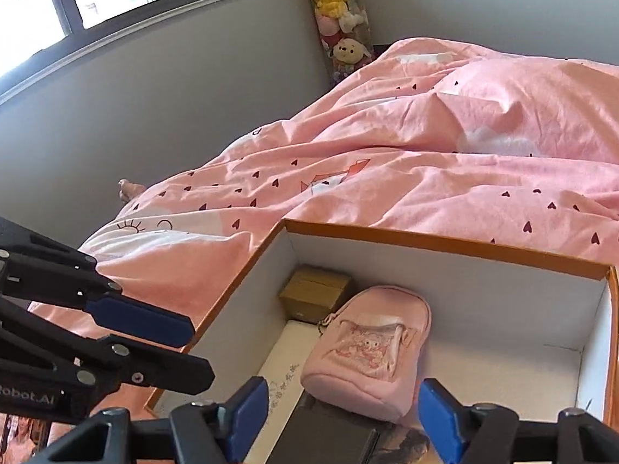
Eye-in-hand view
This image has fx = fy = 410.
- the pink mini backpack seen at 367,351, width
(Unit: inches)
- 3 in, roughly.
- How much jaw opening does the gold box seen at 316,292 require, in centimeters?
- Best guess: 6 cm.
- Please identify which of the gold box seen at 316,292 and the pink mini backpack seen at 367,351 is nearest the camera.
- That's the pink mini backpack.
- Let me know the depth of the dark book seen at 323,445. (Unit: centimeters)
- Looks like 30 cm.
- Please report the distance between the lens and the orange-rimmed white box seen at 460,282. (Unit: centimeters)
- That's 34 cm.
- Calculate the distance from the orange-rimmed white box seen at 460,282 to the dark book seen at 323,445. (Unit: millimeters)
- approx 175 mm
